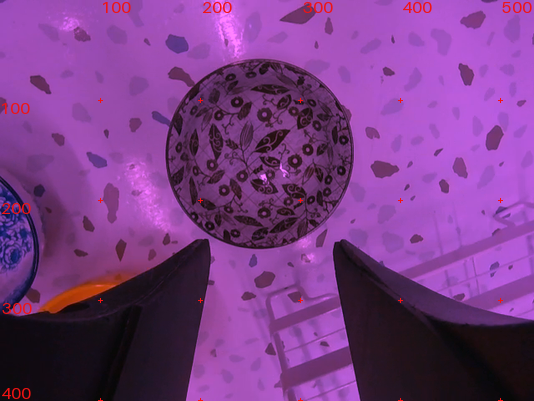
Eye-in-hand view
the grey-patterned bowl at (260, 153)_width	5 in.
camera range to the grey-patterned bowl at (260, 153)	10 in.
